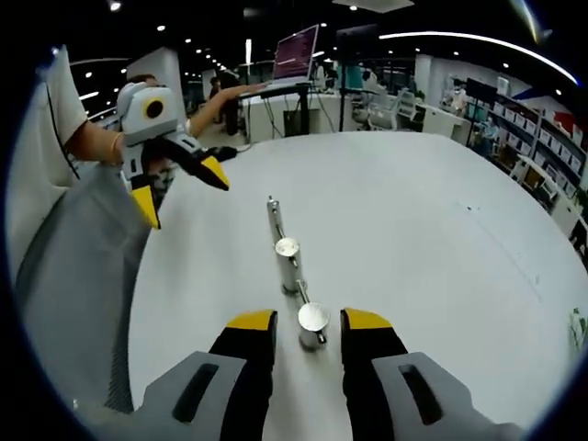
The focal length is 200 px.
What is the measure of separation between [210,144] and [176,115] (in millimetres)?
3504

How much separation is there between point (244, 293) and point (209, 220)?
152 millimetres

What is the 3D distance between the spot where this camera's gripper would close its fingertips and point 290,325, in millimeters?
54

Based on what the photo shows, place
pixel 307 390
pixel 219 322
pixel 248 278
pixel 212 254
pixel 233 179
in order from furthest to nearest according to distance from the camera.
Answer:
1. pixel 233 179
2. pixel 212 254
3. pixel 248 278
4. pixel 219 322
5. pixel 307 390

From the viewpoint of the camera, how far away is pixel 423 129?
266.8cm

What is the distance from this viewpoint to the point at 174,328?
0.153 metres

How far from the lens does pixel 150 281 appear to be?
195 millimetres

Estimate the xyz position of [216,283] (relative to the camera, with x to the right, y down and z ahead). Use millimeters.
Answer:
(-99, 67, 201)

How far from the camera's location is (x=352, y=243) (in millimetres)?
241

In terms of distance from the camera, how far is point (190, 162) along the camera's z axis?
7.62 inches

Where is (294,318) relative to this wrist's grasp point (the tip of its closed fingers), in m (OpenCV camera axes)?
(-0.012, 0.028, 0.046)

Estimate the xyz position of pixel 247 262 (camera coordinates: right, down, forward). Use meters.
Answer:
(-0.066, 0.045, 0.223)

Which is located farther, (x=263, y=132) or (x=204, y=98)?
(x=204, y=98)

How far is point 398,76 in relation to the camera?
3.928 m

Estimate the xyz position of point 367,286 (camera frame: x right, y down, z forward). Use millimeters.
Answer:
(69, 66, 193)

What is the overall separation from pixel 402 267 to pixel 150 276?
0.331m

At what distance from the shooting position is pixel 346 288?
19.3cm

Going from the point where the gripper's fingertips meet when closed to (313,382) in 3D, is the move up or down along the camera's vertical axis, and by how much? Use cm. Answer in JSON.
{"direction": "down", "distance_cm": 7.0}

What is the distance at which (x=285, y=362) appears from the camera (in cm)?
13.8

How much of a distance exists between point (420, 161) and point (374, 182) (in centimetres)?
22.9

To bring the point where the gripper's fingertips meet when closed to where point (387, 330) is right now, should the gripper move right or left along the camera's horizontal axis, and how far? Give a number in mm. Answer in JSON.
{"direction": "right", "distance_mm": 38}

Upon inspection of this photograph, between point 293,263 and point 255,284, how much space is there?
7.9 centimetres

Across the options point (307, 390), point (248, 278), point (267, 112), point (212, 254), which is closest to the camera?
point (307, 390)

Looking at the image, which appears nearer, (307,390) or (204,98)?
(307,390)

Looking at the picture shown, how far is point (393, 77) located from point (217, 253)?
6302 mm

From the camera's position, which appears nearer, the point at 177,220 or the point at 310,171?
the point at 177,220

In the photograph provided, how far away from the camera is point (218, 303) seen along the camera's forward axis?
181 mm
